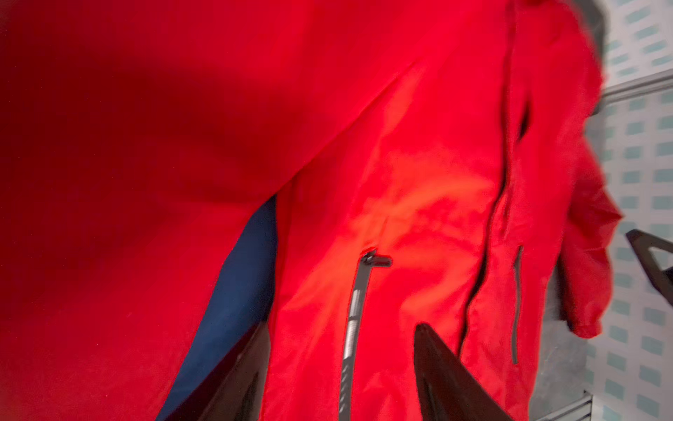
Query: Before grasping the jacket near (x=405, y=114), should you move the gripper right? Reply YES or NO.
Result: YES.
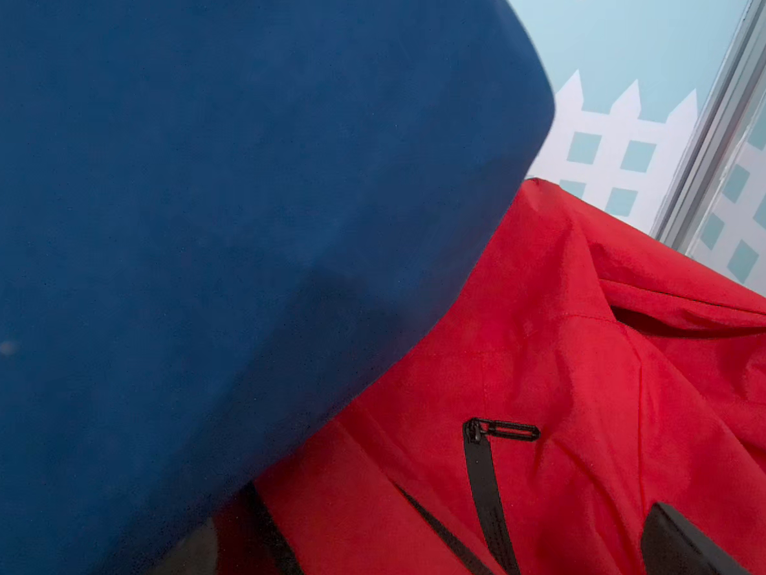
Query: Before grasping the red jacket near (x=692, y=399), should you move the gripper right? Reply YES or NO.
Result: YES.
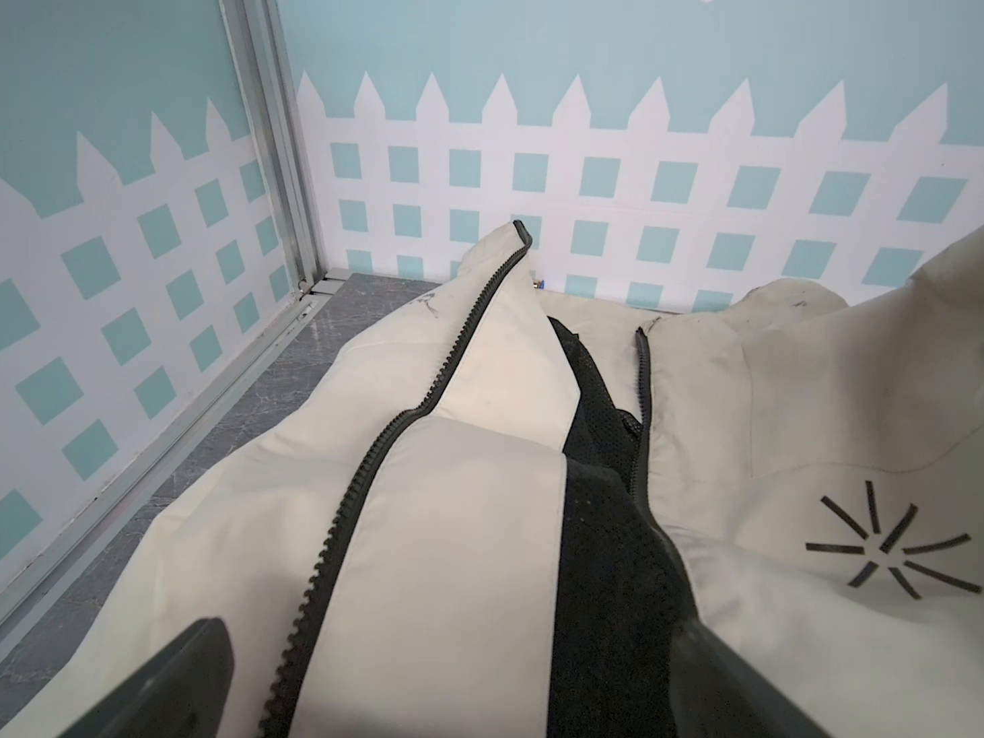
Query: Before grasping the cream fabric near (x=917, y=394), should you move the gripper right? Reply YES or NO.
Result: YES.
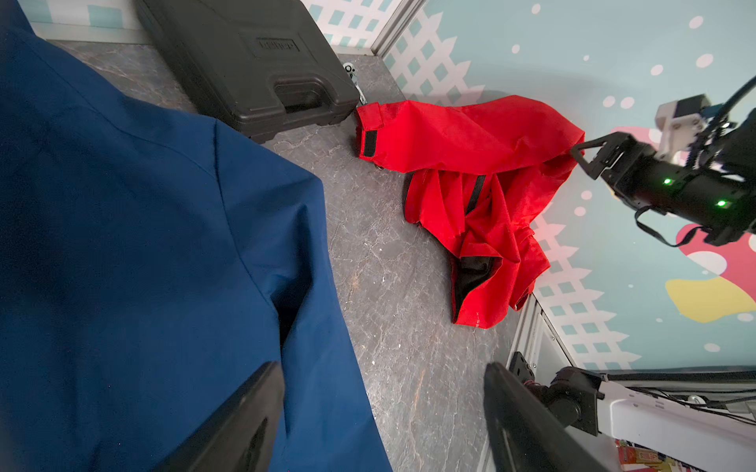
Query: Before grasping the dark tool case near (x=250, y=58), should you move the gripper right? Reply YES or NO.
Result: NO.
